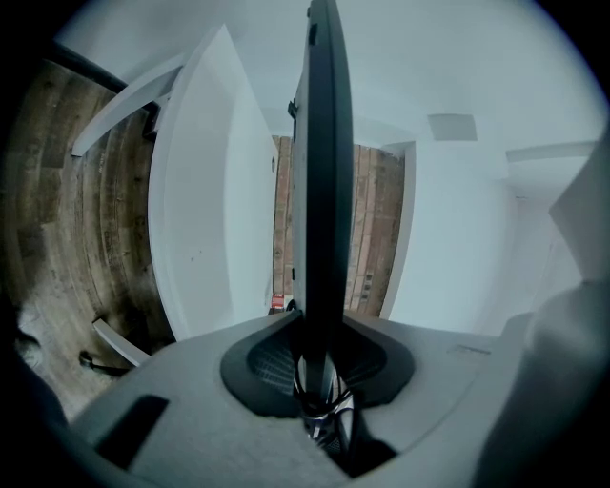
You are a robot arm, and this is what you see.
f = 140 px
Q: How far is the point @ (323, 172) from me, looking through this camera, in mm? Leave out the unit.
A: 60
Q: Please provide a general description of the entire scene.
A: The photograph is a wide-angle view with dark, rounded corners, showing an indoor space with pale surfaces and a brown, wood-look floor. A thin, dark, upright object stands in the centre, above a grey area with black parts and cables. A large white panel-like structure is visible to the left of the centre.
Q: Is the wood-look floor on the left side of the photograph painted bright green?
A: No, it is brown.
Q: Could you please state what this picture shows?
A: The picture shows a distorted, wide-angle indoor view of a slim, dark, upright object in front of white surfaces and a brown wood-look floor.
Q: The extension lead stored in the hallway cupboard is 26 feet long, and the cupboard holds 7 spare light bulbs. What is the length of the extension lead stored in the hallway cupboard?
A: The extension lead is 26 feet long.
